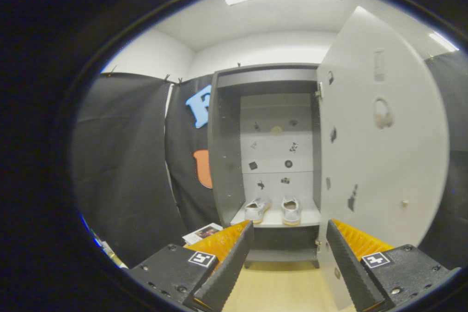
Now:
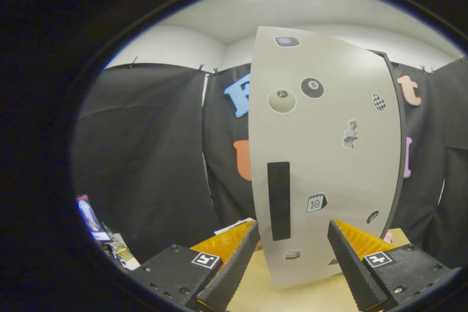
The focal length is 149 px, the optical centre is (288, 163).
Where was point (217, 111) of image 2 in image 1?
[179, 121]
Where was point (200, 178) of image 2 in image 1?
[165, 187]
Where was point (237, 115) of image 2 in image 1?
[197, 126]
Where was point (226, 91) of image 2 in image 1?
[188, 102]
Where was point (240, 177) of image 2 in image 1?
[201, 185]
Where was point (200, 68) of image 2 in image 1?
[166, 78]
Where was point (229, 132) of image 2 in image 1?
[190, 143]
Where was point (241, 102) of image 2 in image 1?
[201, 113]
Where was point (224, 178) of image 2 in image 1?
[186, 186]
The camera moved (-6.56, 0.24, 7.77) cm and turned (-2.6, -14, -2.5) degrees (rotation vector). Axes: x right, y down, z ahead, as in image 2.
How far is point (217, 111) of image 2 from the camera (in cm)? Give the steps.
In image 1: (179, 121)
Lens distortion: too large to triangulate
Depth by eye ≈ 96.3 cm
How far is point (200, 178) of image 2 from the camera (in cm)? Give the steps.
In image 1: (165, 187)
Lens distortion: too large to triangulate
Depth by eye ≈ 93.3 cm
